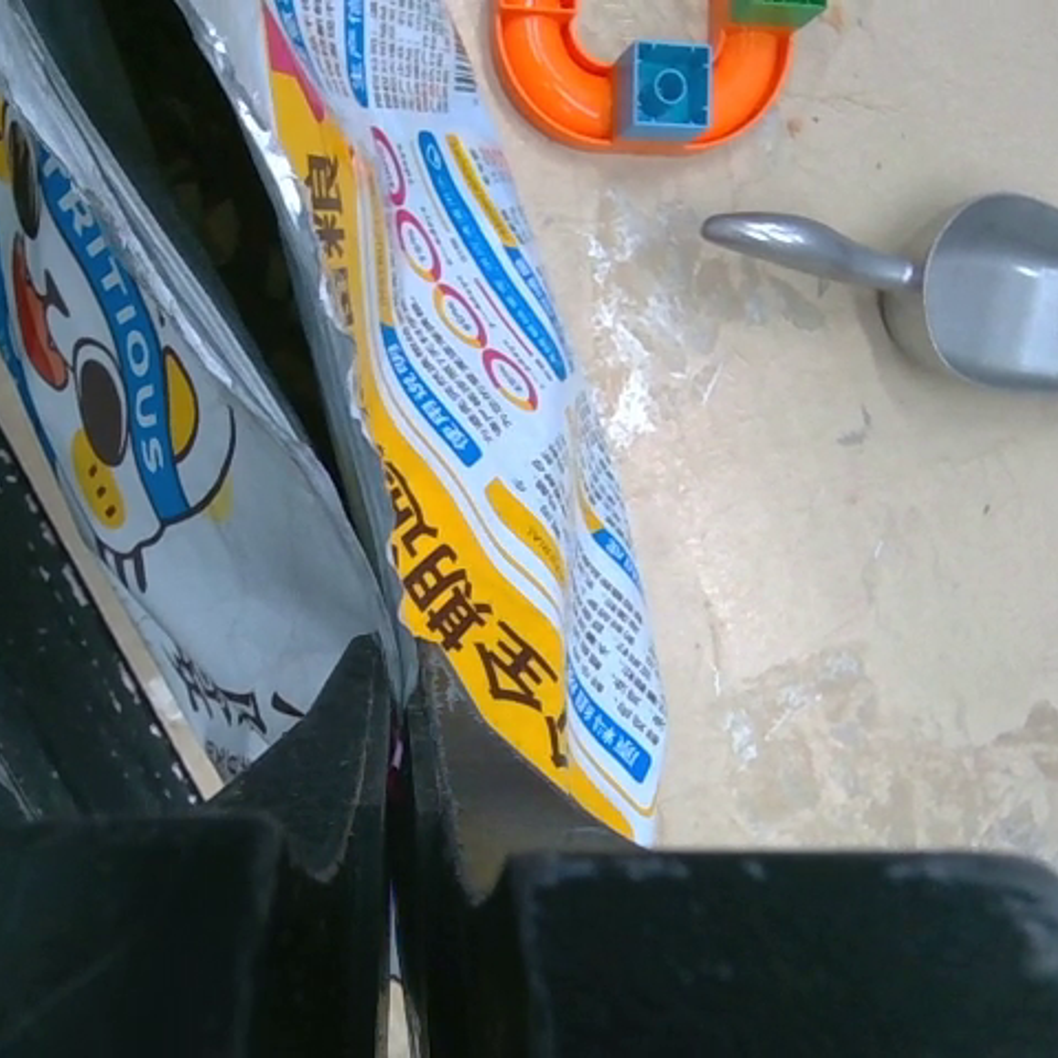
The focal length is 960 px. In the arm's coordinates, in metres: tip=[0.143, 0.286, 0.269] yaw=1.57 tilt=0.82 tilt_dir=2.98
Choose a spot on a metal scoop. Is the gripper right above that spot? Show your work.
Metal scoop: pixel (1026, 303)
Where the gripper would land: (303, 598)
Offset right in the picture ≈ 0.317 m
Offset up in the picture ≈ 0.128 m
Picture right, in the arm's axes = (cos(yaw), sin(yaw)) = (cos(1.57), sin(1.57)) = (0.001, 1.000)
Picture up, in the arm's axes = (-sin(yaw), cos(yaw)) = (-1.000, 0.001)
Move = offset right × picture right + offset up × picture up = 0.317 × (0.001, 1.000) + 0.128 × (-1.000, 0.001) = (-0.128, 0.317) m
Target = tip + move = (0.143, 0.286) + (-0.128, 0.317) = (0.015, 0.603) m
Distance to move = √((-0.128)² + 0.317²) = 0.342 m
Lined up (within 0.02 m)? 0.342 ≥ 0.02, so no
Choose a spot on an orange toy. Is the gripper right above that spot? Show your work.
Orange toy: pixel (565, 87)
Where the gripper would land: (303, 598)
Offset right in the picture ≈ 0.105 m
Offset up in the picture ≈ 0.208 m
Picture right, in the arm's axes = (cos(yaw), sin(yaw)) = (cos(1.57), sin(1.57)) = (0.001, 1.000)
Picture up, in the arm's axes = (-sin(yaw), cos(yaw)) = (-1.000, 0.001)
Move = offset right × picture right + offset up × picture up = 0.105 × (0.001, 1.000) + 0.208 × (-1.000, 0.001) = (-0.208, 0.105) m
Target = tip + move = (0.143, 0.286) + (-0.208, 0.105) = (-0.065, 0.391) m
Distance to move = √((-0.208)² + 0.105²) = 0.233 m
Lined up (within 0.02 m)? 0.233 ≥ 0.02, so no
